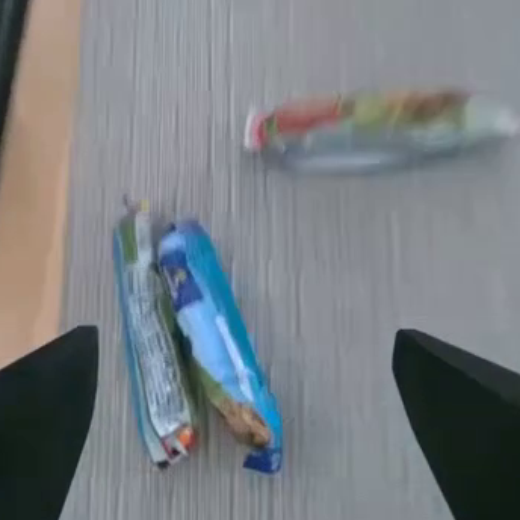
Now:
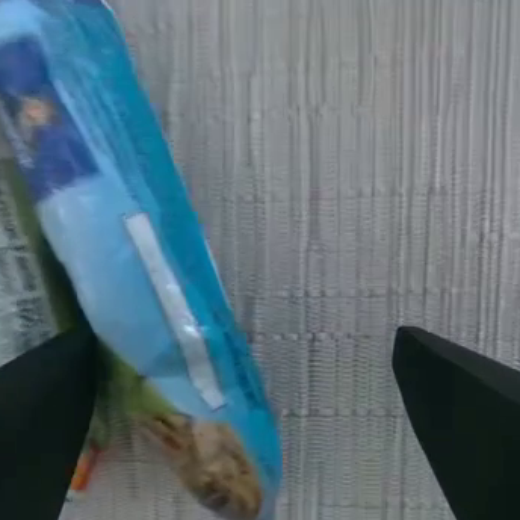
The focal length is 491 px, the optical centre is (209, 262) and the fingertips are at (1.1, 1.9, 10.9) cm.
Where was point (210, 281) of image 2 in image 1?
[249, 346]
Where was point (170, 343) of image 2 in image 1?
[231, 371]
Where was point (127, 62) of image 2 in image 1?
[215, 256]
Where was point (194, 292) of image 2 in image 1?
[242, 350]
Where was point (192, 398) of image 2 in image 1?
[240, 395]
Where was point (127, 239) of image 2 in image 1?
[215, 327]
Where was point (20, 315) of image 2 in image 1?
[164, 361]
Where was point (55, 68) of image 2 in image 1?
[188, 259]
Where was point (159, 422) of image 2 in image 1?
[226, 404]
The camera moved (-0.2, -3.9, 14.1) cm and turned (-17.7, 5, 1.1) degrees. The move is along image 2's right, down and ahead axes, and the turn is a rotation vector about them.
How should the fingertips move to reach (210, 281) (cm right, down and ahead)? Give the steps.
Same point in image 1: (249, 346)
Lens distortion: small
Corrected for the turn = (249, 346) rotated by (17.7, -5, -1.1) degrees = (206, 193)
Shift in y = 193 − 281 = -88 px
Pixels from centre = 193 − 262 = -69 px
Depth = (focal length × move down − pixels from centre × move ahead) ÷ shift = (491 × (-3.9) − (-69) × 14.1) ÷ (-88) = (-1914.9 − (-972.9)) ÷ (-88) = -942 ÷ (-88) = 10.7 cm
Right of the camera = (x − centre x) × depth ÷ focal length = (210 − 209) × 10.7 ÷ 491 = 0.0 cm
Down from the camera = (y − centre y) × depth ÷ focal length = (281 − 262) × 10.7 ÷ 491 = 0.4 cm
From the fingertips = (right, down, depth) − fingertips = (0.0, 0.4, 10.7) − (1.1, 1.9, 10.9) = (-1.1, -1.5, -0.2) cm
Between the fingers? maybe
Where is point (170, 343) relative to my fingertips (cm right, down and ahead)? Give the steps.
Same point in image 1: (231, 371)
Lens distortion: small
Corrected for the turn = (231, 371) rotated by (17.7, -5, -1.1) degrees = (188, 217)
Shift in y = 217 − 343 = -126 px
Pixels from centre = 217 − 262 = -45 px
Depth = (focal length × move down − pixels from centre × move ahead) ÷ shift = (491 × (-3.9) − (-45) × 14.1) ÷ (-126) = (-1914.9 − (-634.5)) ÷ (-126) = -1280.4 ÷ (-126) = 10.2 cm
Right of the camera = (x − centre x) × depth ÷ focal length = (170 − 209) × 10.2 ÷ 491 = -0.8 cm
Down from the camera = (y − centre y) × depth ÷ focal length = (343 − 262) × 10.2 ÷ 491 = 1.7 cm
From the fingertips = (right, down, depth) − fingertips = (-0.8, 1.7, 10.2) − (1.1, 1.9, 10.9) = (-1.9, -0.2, -0.7) cm
Between the fingers? yes
